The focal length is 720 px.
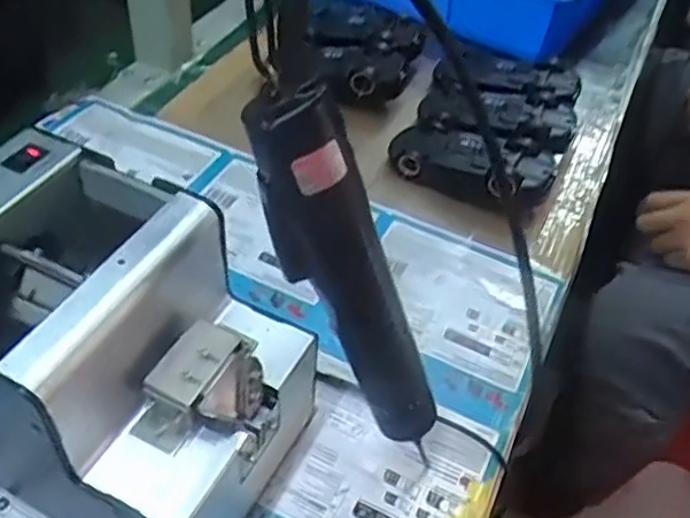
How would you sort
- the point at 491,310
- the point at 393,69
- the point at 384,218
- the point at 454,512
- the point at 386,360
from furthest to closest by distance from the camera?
the point at 393,69
the point at 384,218
the point at 491,310
the point at 454,512
the point at 386,360

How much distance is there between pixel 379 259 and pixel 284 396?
11.1 cm

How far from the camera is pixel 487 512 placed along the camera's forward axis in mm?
406

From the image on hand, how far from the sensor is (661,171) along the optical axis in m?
0.97

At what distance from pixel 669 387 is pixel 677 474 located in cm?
46.7

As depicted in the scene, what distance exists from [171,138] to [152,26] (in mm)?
135

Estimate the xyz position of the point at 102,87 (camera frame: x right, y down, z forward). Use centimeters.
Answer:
(-23.0, -16.2, 68.6)

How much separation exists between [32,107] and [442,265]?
39.4cm

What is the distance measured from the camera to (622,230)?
0.77m

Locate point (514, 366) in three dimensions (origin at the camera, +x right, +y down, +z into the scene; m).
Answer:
(0.112, 0.071, 0.474)

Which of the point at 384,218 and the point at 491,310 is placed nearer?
the point at 491,310

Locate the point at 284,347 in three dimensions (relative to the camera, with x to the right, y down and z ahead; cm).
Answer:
(-3.3, 4.7, 38.4)

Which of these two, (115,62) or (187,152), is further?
(115,62)

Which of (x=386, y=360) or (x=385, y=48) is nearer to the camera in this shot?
(x=386, y=360)

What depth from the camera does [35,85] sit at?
647mm

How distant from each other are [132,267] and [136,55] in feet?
1.51

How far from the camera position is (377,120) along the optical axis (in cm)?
67.8

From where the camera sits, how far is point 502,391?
46.4 centimetres

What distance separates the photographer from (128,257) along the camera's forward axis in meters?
0.32

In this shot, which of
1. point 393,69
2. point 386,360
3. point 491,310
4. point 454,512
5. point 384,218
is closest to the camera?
point 386,360

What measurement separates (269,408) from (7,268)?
14.6 cm

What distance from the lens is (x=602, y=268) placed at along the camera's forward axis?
763 millimetres

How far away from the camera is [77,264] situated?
400 mm
